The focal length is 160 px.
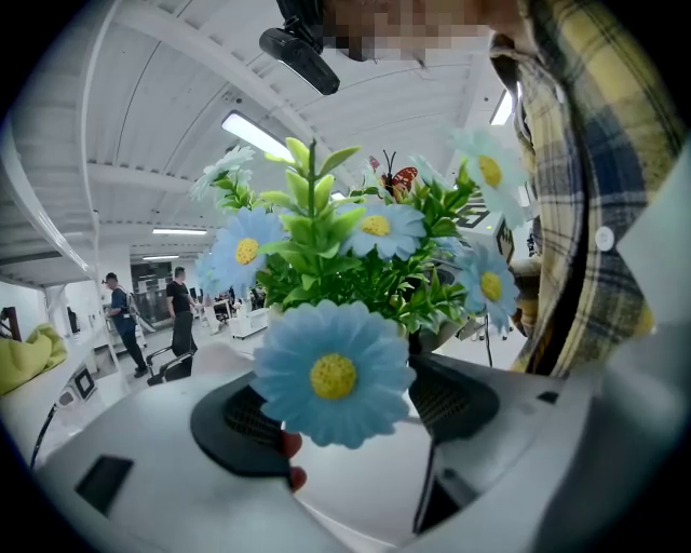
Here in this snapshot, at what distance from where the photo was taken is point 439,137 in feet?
6.452

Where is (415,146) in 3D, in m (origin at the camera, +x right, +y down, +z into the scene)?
(1.163, -2.227, 2.223)

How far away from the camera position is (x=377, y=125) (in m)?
1.802

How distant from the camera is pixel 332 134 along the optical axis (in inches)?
74.69

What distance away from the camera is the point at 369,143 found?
2.146 meters

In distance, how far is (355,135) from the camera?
197.4 cm

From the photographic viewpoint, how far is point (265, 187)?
2854mm

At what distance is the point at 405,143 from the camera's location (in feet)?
7.065

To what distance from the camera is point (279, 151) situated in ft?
5.406

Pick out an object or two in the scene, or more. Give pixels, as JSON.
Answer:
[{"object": "large blue daisy", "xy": [336, 372]}]
